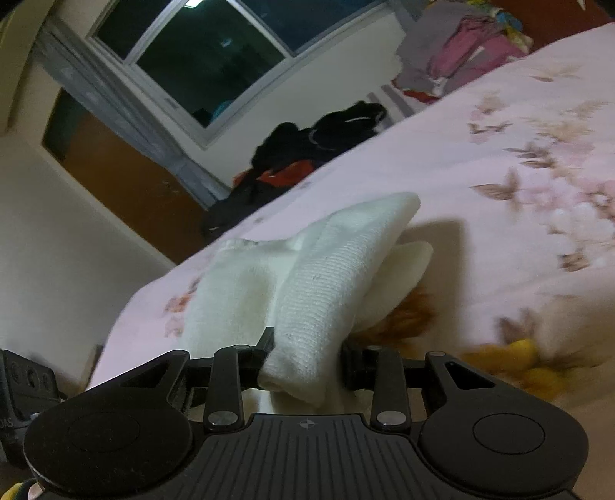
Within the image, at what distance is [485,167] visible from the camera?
0.23m

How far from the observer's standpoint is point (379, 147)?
0.38 meters

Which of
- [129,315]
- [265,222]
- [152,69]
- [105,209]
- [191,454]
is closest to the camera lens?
[191,454]

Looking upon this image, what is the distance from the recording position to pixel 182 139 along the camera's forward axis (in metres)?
1.78

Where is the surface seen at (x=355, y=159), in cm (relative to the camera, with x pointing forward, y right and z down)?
(40.7, 7.3, -15.8)

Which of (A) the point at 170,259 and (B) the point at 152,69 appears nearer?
(B) the point at 152,69

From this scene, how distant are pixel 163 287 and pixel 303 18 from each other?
1.67 meters

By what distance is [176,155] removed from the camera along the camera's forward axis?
1.77m

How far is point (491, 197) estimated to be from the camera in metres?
0.21

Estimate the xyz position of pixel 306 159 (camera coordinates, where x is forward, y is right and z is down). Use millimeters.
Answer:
(1142, -2, -438)

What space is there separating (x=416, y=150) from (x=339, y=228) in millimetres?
231

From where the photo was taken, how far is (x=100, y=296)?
1.99m

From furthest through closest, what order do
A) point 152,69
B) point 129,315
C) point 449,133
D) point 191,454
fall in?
1. point 152,69
2. point 129,315
3. point 449,133
4. point 191,454

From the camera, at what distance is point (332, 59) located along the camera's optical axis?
54.79 inches

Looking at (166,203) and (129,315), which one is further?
(166,203)

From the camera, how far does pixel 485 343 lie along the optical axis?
0.15m

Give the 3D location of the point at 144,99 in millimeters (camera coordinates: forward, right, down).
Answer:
(1535, -1147, -1170)

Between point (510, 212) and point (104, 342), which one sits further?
point (104, 342)

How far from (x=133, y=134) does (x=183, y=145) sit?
0.39 metres

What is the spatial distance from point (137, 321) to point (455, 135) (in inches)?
30.92

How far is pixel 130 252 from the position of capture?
2376 mm

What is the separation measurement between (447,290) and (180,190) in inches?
87.36

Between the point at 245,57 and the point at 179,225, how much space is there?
146.9 cm
